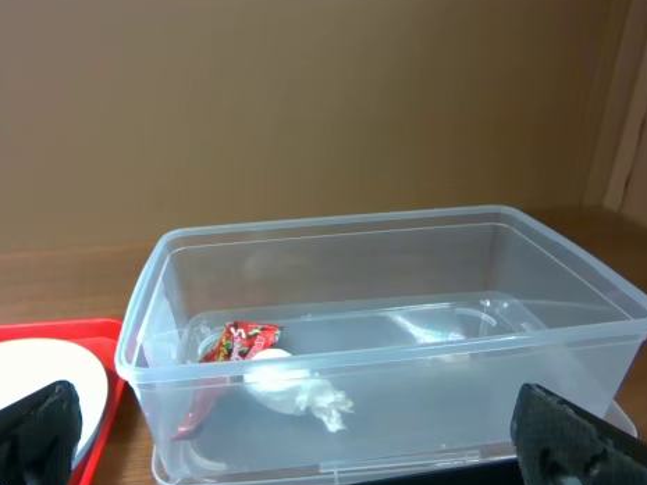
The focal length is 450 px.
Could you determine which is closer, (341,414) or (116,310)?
(341,414)

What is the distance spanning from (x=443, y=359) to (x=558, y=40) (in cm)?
52.1

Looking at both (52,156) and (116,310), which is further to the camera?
(52,156)

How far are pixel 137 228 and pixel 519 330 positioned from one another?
0.472m

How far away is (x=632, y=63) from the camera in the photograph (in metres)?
0.615

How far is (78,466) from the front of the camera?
27.9 centimetres

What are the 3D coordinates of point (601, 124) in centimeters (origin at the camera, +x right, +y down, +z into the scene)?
(38.6, -16.5, 64.6)

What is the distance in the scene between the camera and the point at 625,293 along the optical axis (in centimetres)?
28.7

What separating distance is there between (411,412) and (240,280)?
0.193m

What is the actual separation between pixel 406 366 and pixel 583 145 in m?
0.560

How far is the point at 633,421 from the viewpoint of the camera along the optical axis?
33.0 cm

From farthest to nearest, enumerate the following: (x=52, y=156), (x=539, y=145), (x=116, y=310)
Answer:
1. (x=539, y=145)
2. (x=52, y=156)
3. (x=116, y=310)

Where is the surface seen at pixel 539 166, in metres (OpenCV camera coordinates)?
(0.305, -0.109, 0.657)

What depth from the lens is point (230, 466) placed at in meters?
0.274

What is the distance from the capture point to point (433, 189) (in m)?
0.644

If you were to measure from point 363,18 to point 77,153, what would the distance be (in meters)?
0.384

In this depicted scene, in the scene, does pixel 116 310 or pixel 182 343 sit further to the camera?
pixel 116 310

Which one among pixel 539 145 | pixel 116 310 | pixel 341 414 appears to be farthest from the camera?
pixel 539 145

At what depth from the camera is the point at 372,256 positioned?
41.0 cm

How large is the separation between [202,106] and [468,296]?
373 millimetres

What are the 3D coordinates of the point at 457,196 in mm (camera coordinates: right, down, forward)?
(189, -66, 655)

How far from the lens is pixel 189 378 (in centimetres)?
22.5

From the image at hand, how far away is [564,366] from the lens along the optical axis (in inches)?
10.56
